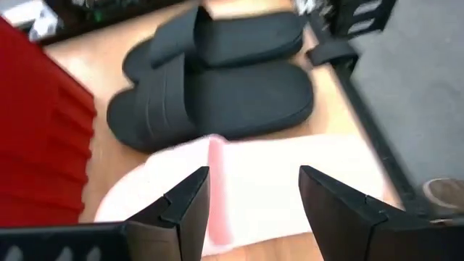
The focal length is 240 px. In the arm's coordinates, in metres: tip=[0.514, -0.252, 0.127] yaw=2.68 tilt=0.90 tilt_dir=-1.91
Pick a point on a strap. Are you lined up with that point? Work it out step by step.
Strap: pixel (160, 113)
Where the gripper would land if lowered straight down: (265, 216)
Error right in the picture ≈ -0.104 m
Error up in the picture ≈ 0.109 m
Picture right, in the arm's axes = (cos(yaw), sin(yaw)) = (cos(2.68), sin(2.68)) = (-0.895, 0.445)
Picture up, in the arm's axes = (-sin(yaw), cos(yaw)) = (-0.445, -0.895)
Move = error right × picture right + error up × picture up = -0.104 × (-0.895, 0.445) + 0.109 × (-0.445, -0.895) = (0.045, -0.144) m
Target = tip + move = (0.514, -0.252) + (0.045, -0.144) = (0.559, -0.396) m
Distance to move = √(0.045² + (-0.144)²) = 0.151 m
Lined up (within 0.02 m)? 0.151 ≥ 0.02, so no
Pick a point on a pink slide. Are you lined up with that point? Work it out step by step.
Pink slide: pixel (257, 211)
Where the gripper would land if lowered straight down: (265, 216)
Error right in the picture ≈ -0.008 m
Error up in the picture ≈ 0.004 m
Picture right, in the arm's axes = (cos(yaw), sin(yaw)) = (cos(2.68), sin(2.68)) = (-0.895, 0.445)
Picture up, in the arm's axes = (-sin(yaw), cos(yaw)) = (-0.445, -0.895)
Move = error right × picture right + error up × picture up = -0.008 × (-0.895, 0.445) + 0.004 × (-0.445, -0.895) = (0.005, -0.007) m
Target = tip + move = (0.514, -0.252) + (0.005, -0.007) = (0.519, -0.259) m
Distance to move = √(0.005² + (-0.007)²) = 0.009 m
Lined up (within 0.02 m)? 0.009 < 0.02, so yes
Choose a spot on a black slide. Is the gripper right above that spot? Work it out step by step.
Black slide: pixel (250, 101)
Where the gripper would land if lowered straight down: (265, 216)
Error right in the picture ≈ -0.008 m
Error up in the picture ≈ 0.120 m
Picture right, in the arm's axes = (cos(yaw), sin(yaw)) = (cos(2.68), sin(2.68)) = (-0.895, 0.445)
Picture up, in the arm's axes = (-sin(yaw), cos(yaw)) = (-0.445, -0.895)
Move = error right × picture right + error up × picture up = -0.008 × (-0.895, 0.445) + 0.120 × (-0.445, -0.895) = (-0.046, -0.111) m
Target = tip + move = (0.514, -0.252) + (-0.046, -0.111) = (0.468, -0.363) m
Distance to move = √((-0.046)² + (-0.111)²) = 0.120 m
Lined up (within 0.02 m)? 0.120 ≥ 0.02, so no
